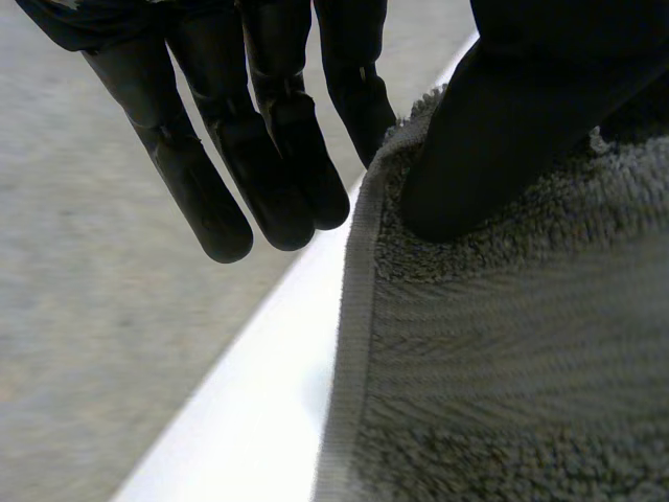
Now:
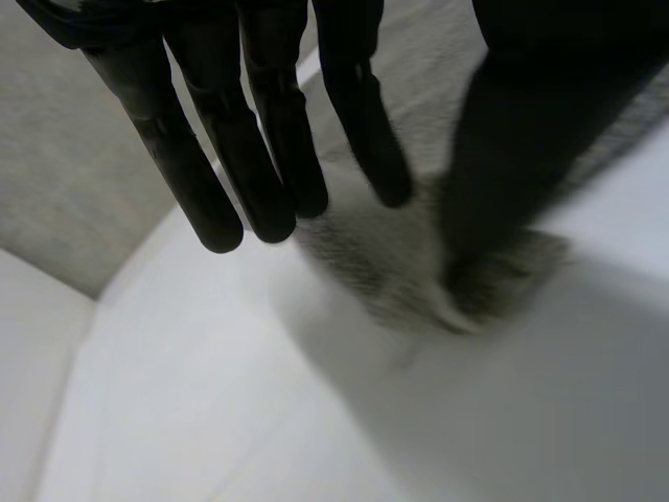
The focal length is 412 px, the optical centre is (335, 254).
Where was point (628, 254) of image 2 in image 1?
out of view
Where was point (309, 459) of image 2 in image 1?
out of view
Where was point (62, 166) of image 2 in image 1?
out of view
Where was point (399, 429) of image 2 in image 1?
out of view
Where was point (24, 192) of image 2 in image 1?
out of view
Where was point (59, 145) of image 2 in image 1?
out of view
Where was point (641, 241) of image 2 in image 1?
out of view
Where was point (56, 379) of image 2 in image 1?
out of view
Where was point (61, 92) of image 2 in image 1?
out of view
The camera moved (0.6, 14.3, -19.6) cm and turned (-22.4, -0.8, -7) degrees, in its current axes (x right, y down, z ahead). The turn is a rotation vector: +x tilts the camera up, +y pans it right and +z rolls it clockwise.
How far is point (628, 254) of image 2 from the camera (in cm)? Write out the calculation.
Same point in image 1: out of view, so can't triangulate
Estimated depth: about 12.3 cm
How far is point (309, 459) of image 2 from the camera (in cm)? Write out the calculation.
Same point in image 1: out of view, so can't triangulate
Estimated depth: about 14.9 cm
